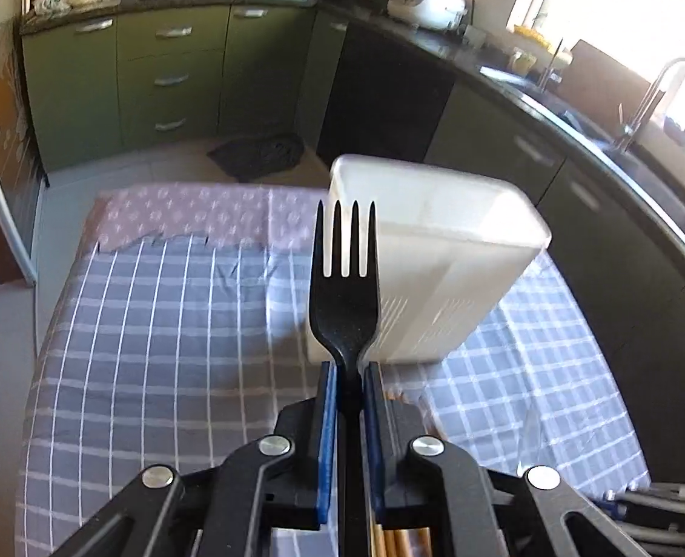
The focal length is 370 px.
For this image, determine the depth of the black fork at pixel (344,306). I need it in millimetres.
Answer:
Looking through the camera, the black fork at pixel (344,306) is about 134 mm away.
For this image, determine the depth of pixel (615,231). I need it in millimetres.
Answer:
Looking through the camera, pixel (615,231) is about 657 mm away.
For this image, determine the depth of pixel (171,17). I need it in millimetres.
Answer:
Looking through the camera, pixel (171,17) is about 1082 mm away.
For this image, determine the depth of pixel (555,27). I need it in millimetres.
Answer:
Looking through the camera, pixel (555,27) is about 1094 mm away.
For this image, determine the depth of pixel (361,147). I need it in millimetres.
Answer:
Looking through the camera, pixel (361,147) is about 1409 mm away.
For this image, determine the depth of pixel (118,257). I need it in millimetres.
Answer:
Looking through the camera, pixel (118,257) is about 326 mm away.
